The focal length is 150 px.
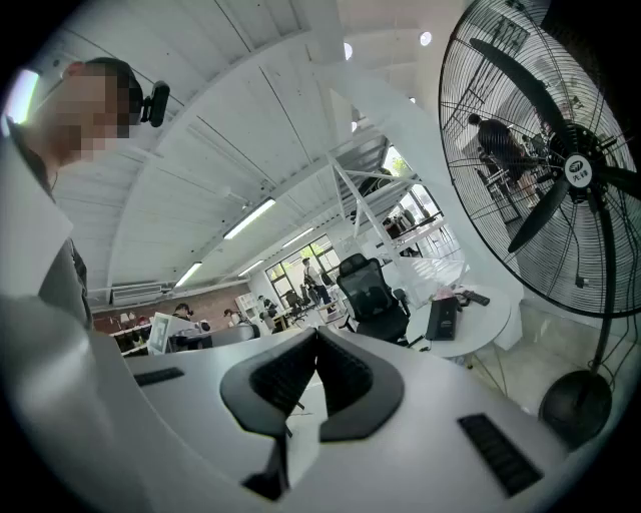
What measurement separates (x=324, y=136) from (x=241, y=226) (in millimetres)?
2077

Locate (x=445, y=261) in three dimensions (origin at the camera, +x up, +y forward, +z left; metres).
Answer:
(-0.072, 1.292, -1.267)

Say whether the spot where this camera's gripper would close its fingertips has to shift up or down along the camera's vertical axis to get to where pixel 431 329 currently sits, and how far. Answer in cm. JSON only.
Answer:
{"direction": "down", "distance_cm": 26.1}

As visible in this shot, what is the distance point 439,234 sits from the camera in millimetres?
3602

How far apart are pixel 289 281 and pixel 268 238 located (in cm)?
144.3

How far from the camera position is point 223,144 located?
1369mm

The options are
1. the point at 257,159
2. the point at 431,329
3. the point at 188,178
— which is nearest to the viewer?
the point at 431,329

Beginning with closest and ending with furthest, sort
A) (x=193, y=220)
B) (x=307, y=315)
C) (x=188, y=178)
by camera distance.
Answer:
(x=188, y=178), (x=193, y=220), (x=307, y=315)

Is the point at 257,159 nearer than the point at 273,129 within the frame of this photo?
No

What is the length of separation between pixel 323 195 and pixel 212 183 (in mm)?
2658

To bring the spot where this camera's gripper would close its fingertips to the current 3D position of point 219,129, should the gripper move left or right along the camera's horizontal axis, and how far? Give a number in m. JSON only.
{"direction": "left", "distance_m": 1.088}

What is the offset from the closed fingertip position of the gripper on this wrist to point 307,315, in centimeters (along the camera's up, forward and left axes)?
(-174.3, 414.1, 38.2)

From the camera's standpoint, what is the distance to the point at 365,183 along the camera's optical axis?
1277 mm

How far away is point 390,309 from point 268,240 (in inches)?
154.72

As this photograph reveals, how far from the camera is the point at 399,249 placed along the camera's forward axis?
3.132 feet

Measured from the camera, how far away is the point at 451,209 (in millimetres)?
745

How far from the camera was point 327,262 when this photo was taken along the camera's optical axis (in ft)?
14.203

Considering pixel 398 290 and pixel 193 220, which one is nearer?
pixel 398 290

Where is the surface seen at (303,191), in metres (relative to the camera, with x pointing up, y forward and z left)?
(1.400, 3.247, 0.388)

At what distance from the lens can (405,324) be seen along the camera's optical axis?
1.094 m

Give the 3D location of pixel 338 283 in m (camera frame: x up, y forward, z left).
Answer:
(-0.335, 1.714, -0.194)

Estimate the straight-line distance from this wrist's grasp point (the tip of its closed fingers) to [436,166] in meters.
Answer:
1.050

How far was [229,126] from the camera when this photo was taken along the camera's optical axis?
1.206 m

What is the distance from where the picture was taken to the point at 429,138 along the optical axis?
0.628 metres

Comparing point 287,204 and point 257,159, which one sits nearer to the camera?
point 257,159

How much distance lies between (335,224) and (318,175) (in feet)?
5.885

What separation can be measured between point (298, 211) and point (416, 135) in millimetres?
3570
